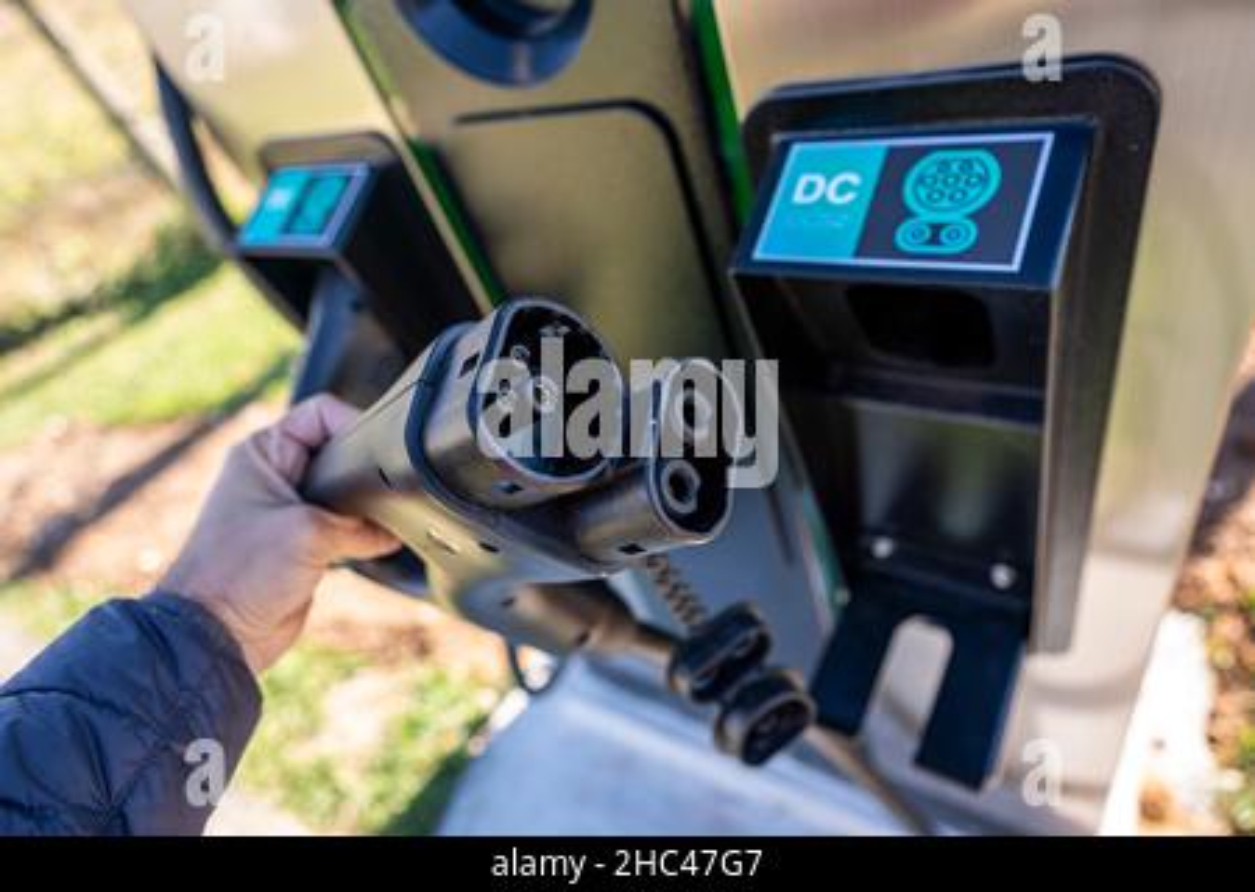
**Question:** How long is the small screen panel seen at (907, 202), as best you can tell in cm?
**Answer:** 11.0 centimetres

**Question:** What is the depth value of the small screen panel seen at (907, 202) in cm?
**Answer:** 63.1 centimetres

